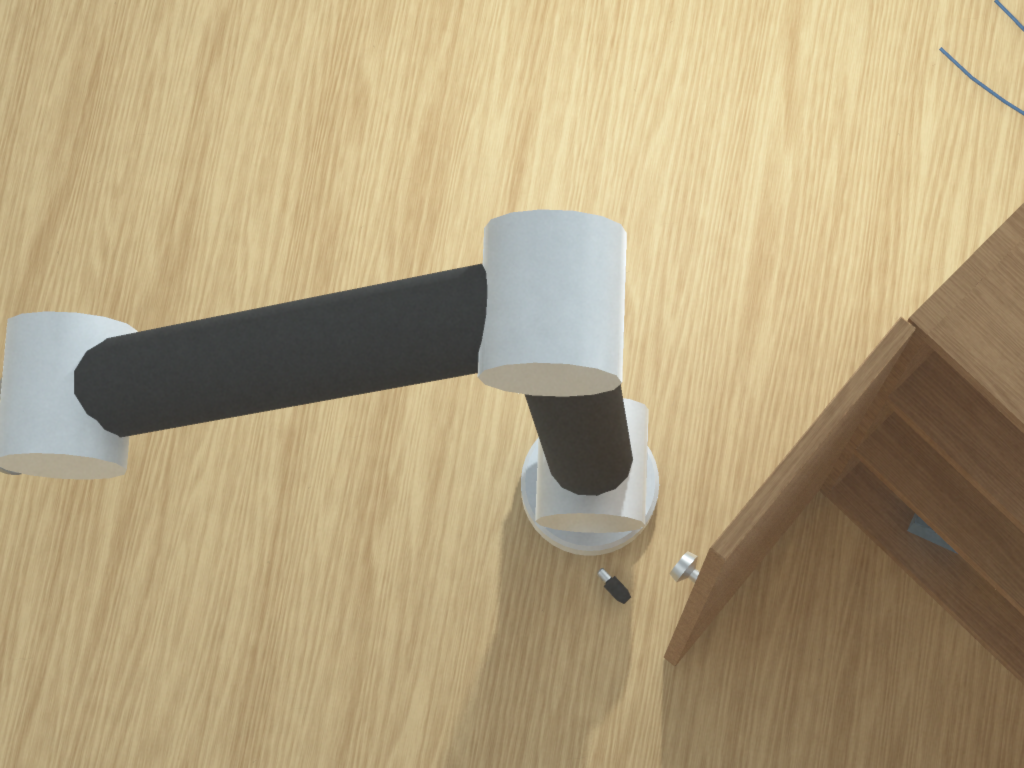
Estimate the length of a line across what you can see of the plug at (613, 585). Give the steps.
True size: about 3.9 cm
Endpoints: (599, 571), (627, 599)
Apparent size = sqrt((627 - 599)^2 + (599 - 571)^2) = 40 px
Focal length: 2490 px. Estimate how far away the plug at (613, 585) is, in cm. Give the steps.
Depth = focal length * true size / apparent size = 2490 * 3.9 / 40 = 242.8 cm
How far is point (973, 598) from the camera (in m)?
2.341
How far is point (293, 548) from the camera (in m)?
2.374
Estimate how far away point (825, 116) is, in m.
2.471
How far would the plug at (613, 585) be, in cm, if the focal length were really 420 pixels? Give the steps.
Depth = focal length * true size / apparent size = 420 * 3.9 / 40 = 41.0 cm
